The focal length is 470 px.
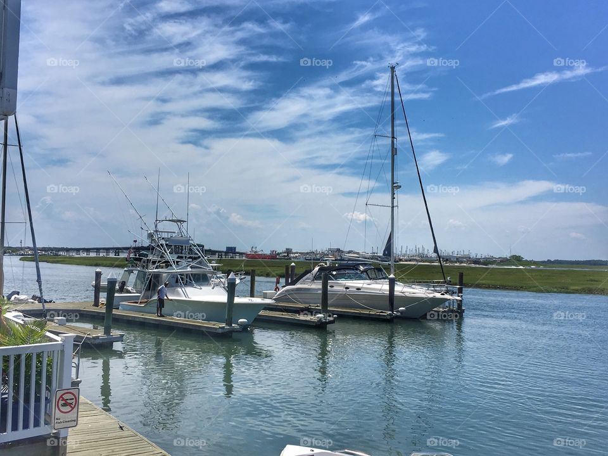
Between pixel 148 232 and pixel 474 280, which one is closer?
pixel 148 232

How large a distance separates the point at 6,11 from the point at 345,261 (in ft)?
104

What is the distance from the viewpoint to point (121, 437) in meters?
7.45

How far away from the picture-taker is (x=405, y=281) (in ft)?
132

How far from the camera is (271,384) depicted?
14.4m

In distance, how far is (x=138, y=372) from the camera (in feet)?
50.8

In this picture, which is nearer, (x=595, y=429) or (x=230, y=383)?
(x=595, y=429)

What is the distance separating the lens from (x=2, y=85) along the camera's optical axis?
265 inches

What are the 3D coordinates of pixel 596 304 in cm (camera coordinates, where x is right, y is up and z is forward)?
(2837, -739, 4522)

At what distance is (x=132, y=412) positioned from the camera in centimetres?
1146

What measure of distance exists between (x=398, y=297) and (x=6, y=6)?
84.1 ft

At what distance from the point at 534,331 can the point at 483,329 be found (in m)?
2.80

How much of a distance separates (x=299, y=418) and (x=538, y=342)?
55.8 ft

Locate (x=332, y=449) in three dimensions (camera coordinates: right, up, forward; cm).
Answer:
(57, -447, 944)

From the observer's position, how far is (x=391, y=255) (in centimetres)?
3247

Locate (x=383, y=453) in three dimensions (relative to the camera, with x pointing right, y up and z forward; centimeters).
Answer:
(165, -466, 966)

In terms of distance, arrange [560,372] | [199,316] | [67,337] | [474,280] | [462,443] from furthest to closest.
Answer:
[474,280]
[199,316]
[560,372]
[462,443]
[67,337]

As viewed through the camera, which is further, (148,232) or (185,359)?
(148,232)

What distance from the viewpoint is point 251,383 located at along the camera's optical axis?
1445cm

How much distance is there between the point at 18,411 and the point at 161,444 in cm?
458

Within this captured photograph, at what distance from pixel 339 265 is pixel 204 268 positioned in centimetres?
1087

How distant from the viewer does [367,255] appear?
117 ft

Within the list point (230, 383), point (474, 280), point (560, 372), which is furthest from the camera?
point (474, 280)
